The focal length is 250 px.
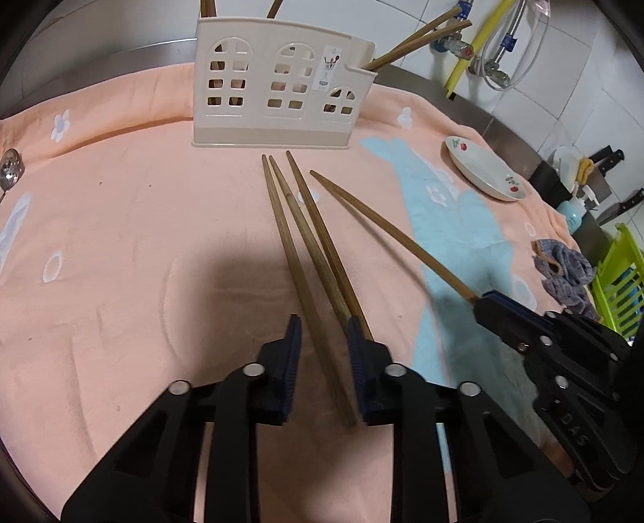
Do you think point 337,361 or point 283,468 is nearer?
point 283,468

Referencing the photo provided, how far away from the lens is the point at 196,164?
0.202 metres

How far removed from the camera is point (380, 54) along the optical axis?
0.953ft

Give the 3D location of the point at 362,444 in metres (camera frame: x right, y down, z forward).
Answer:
(0.021, 0.100, 0.106)

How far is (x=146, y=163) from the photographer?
0.612ft

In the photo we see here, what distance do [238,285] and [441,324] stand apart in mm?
146

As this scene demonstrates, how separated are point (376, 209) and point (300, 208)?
7.4 centimetres

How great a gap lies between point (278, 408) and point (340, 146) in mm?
290

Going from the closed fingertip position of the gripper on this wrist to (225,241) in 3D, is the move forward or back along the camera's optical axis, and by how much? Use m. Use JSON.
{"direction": "forward", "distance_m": 0.031}

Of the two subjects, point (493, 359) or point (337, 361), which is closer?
point (337, 361)

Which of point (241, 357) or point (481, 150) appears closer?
point (241, 357)

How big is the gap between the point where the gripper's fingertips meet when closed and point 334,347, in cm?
1.8

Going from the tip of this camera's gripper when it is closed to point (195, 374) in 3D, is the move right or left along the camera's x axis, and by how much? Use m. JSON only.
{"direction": "left", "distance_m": 0.067}

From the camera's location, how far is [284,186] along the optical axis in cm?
21.0

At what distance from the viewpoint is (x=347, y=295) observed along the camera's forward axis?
15.9cm

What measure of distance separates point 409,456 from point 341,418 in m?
0.081

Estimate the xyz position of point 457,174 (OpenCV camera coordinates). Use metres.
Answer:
(0.219, -0.142, 0.352)

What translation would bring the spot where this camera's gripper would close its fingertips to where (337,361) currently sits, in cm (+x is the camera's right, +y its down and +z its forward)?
(0.7, 2.2, 0.1)

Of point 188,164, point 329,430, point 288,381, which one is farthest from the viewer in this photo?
point 188,164

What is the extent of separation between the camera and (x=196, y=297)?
0.132 m

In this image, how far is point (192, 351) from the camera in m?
0.113

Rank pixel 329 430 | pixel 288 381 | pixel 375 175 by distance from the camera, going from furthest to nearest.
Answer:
pixel 375 175, pixel 329 430, pixel 288 381

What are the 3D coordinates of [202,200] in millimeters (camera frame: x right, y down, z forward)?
(-98, -48, 178)

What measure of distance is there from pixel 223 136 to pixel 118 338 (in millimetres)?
214

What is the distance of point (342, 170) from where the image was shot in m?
0.254

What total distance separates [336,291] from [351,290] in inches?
0.42

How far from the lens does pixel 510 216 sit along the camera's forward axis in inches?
12.58
